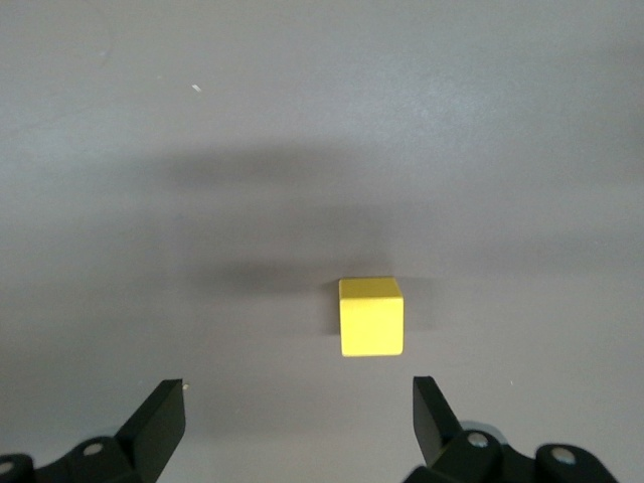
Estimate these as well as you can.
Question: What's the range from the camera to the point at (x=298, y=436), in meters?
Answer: 0.391m.

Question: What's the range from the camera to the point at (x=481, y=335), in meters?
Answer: 0.358m.

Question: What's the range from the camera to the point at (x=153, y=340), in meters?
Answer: 0.369m.

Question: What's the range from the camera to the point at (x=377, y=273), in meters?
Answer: 0.346m.

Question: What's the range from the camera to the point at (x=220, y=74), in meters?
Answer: 0.309m.

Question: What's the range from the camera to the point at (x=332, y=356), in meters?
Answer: 0.368m.

